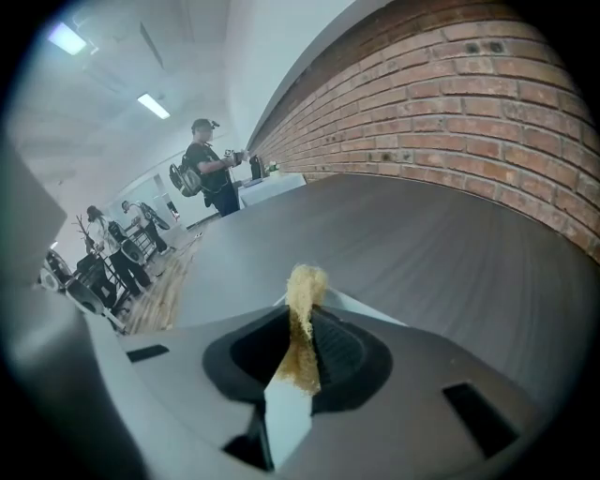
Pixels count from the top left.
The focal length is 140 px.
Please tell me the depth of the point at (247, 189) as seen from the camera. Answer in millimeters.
1260mm.
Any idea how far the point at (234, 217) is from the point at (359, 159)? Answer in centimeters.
My estimate is 65.5cm.
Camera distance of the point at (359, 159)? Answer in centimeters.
The depth is 62.3cm.
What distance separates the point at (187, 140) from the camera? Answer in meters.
2.730m from the camera.
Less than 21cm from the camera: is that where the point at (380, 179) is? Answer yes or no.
no
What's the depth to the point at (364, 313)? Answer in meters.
It's about 0.113m away.
